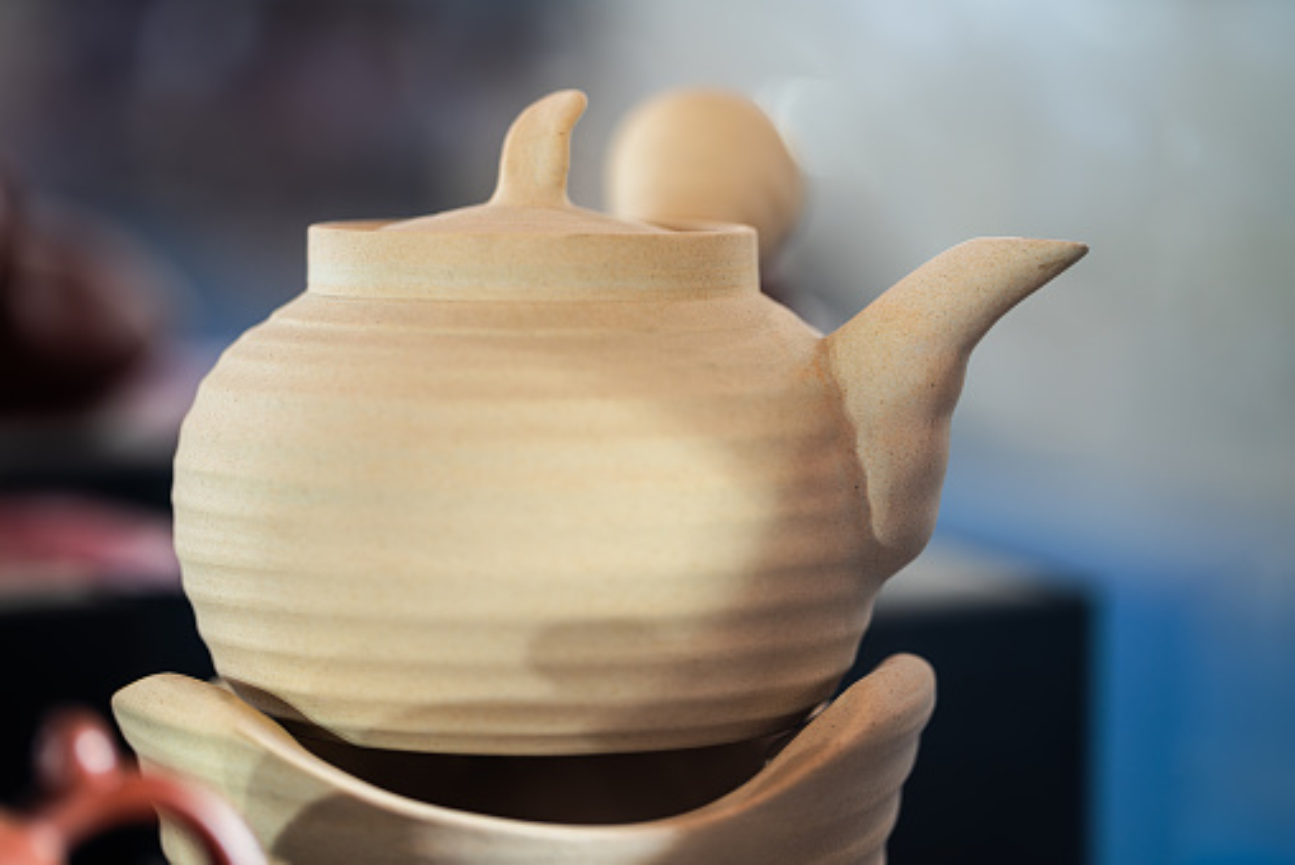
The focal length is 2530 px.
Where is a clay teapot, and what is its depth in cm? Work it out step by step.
Pixel: (563, 474)
Opposite edges: (181, 543), (1082, 253)
Span in pixels = sqrt((1082 - 181)**2 + (543 - 253)**2) = 947 px
Physical span ~ 16.3 cm
Distance from the camera = focal length * physical span / span in pixels = 2530 * 16.3 / 947 = 43.5 cm
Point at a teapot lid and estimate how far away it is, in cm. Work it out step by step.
Pixel: (527, 237)
Opposite edges: (309, 242), (751, 237)
Span in pixels = sqrt((751 - 309)**2 + (242 - 237)**2) = 442 px
Physical span ~ 7.8 cm
Distance from the camera = focal length * physical span / span in pixels = 2530 * 7.8 / 442 = 44.6 cm
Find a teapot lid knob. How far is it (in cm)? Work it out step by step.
Pixel: (540, 151)
Opposite edges: (517, 204), (566, 90)
Span in pixels = sqrt((566 - 517)**2 + (204 - 90)**2) = 124 px
Physical span ~ 2.4 cm
Distance from the camera = focal length * physical span / span in pixels = 2530 * 2.4 / 124 = 49.0 cm
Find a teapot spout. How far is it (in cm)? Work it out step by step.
Pixel: (927, 375)
Opposite edges: (879, 573), (985, 237)
Span in pixels = sqrt((985 - 879)**2 + (573 - 237)**2) = 352 px
Physical span ~ 6.3 cm
Distance from the camera = focal length * physical span / span in pixels = 2530 * 6.3 / 352 = 45.3 cm
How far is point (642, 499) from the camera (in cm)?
42.6
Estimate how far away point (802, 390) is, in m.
0.449
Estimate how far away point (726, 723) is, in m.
0.444
